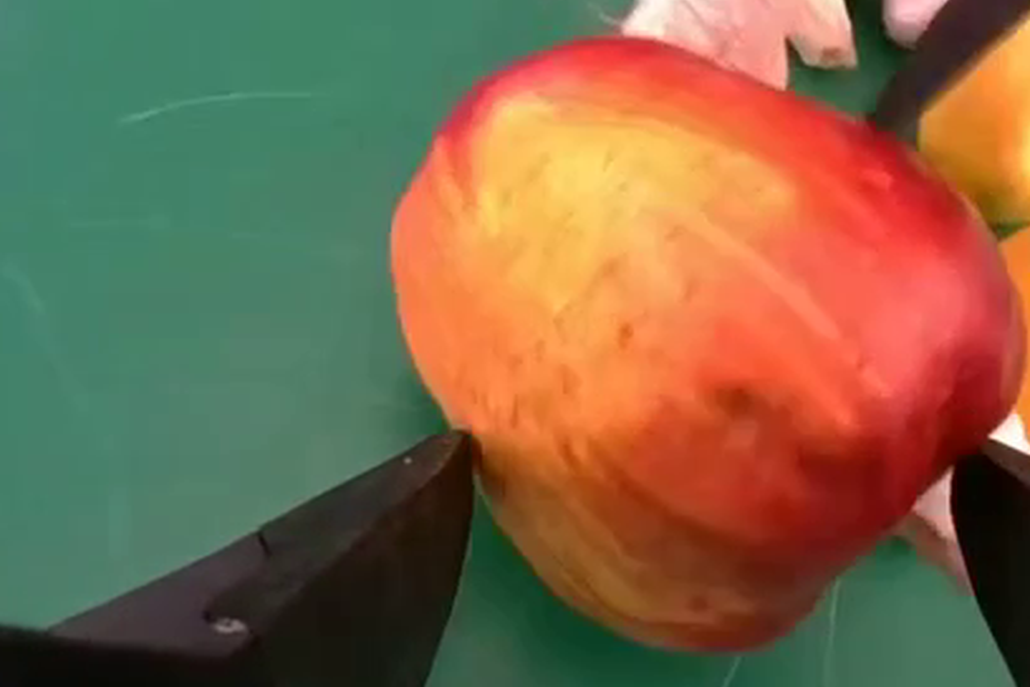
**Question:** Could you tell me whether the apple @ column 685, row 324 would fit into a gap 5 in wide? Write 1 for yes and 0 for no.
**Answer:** 1

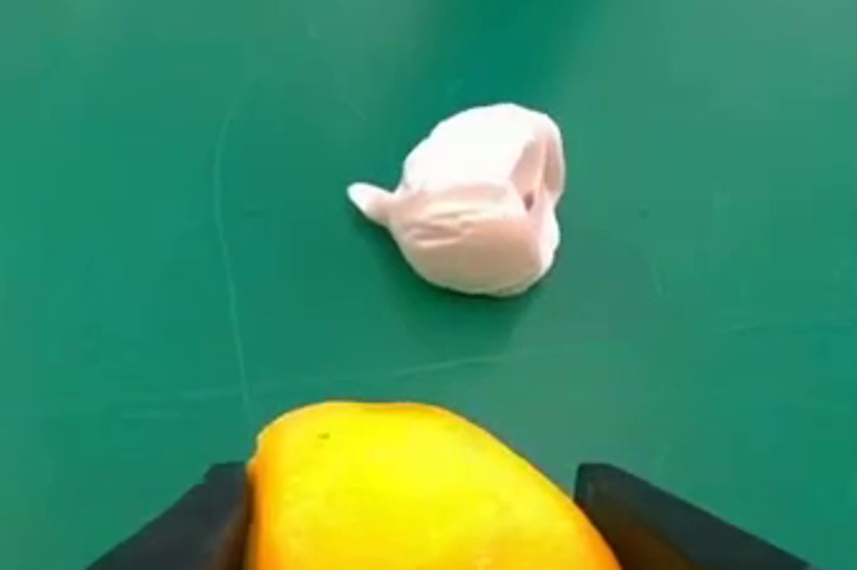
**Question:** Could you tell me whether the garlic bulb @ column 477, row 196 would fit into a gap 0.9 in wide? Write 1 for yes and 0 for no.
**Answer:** 0

